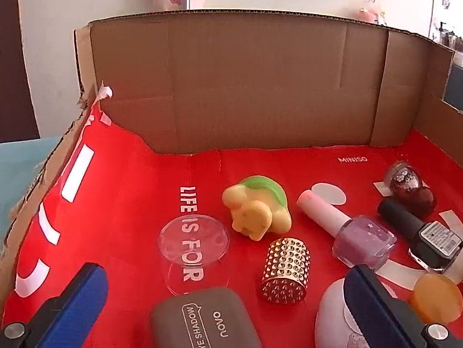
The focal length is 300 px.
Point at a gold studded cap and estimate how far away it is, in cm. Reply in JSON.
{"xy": [286, 270], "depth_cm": 15.0}
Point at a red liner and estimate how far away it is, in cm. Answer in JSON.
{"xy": [119, 212], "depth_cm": 19.7}
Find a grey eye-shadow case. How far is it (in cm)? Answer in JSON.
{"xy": [206, 335], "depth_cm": 12.5}
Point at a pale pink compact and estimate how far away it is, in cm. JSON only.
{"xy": [342, 335], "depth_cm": 11.8}
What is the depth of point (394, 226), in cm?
20.4
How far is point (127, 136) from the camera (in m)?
0.266
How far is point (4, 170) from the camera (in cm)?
27.6
